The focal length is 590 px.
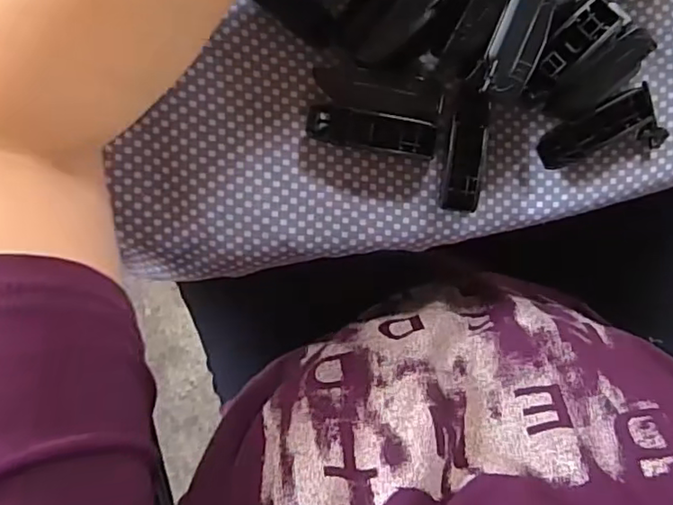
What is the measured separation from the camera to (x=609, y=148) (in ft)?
0.848

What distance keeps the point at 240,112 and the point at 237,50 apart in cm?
2.7

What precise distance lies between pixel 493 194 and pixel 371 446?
12.0cm

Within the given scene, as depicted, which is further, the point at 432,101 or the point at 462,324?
the point at 462,324

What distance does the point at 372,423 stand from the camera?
0.244 m

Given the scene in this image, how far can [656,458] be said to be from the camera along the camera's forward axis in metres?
0.214

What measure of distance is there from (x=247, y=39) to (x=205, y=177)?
0.063 meters

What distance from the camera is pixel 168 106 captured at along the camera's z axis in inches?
10.53

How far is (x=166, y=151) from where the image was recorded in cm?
27.2

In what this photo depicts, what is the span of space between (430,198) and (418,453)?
109 millimetres

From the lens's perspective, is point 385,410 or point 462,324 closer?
point 385,410

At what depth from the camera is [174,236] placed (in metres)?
0.283

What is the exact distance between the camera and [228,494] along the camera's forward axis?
0.745 ft

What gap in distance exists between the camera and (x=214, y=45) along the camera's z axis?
0.264 m

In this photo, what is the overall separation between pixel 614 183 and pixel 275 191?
15.8cm

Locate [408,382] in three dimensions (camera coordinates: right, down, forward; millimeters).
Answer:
(32, 55, 258)

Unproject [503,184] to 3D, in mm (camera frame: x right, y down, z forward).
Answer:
(78, -31, 266)

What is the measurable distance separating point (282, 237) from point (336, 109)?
6.4 cm

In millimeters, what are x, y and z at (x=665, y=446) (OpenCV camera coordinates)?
(126, 75, 216)

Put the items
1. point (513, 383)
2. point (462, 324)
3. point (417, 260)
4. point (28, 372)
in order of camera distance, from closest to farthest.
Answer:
1. point (28, 372)
2. point (513, 383)
3. point (462, 324)
4. point (417, 260)

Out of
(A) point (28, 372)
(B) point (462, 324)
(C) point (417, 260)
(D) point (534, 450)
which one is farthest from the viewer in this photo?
(C) point (417, 260)

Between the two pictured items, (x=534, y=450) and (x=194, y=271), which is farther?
(x=194, y=271)

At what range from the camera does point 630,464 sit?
8.58 inches
